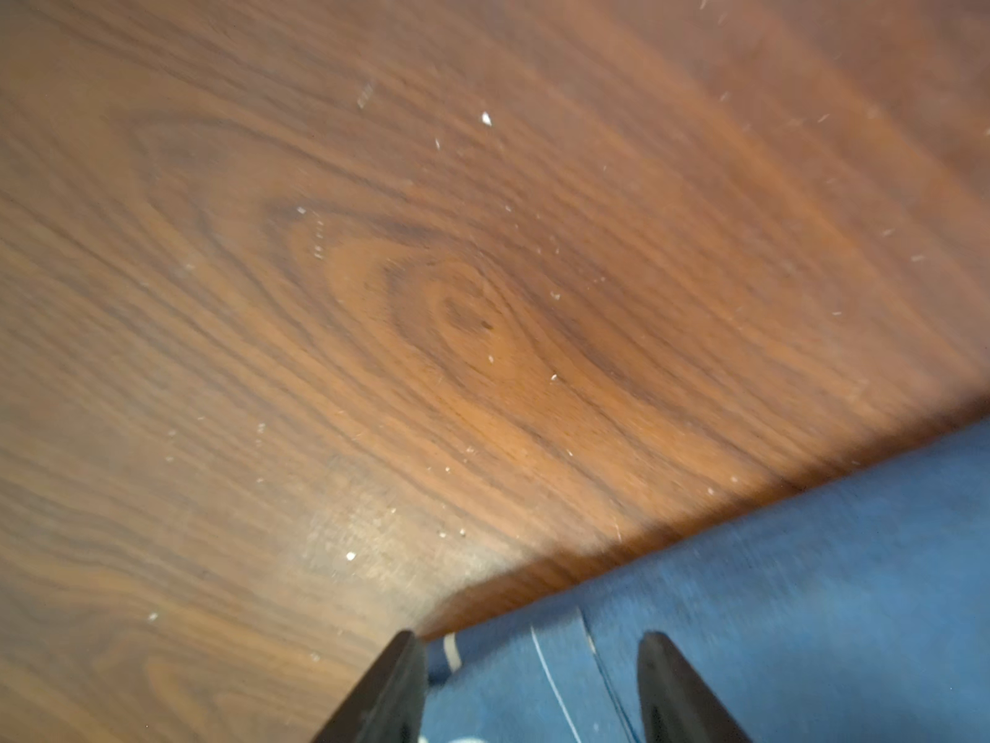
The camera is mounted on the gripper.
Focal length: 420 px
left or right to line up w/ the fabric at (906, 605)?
Looks like right.
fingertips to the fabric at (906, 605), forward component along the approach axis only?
I'd say 4.2cm.
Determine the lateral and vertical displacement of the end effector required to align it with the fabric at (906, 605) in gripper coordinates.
Move 14.4cm right and 5.1cm down.
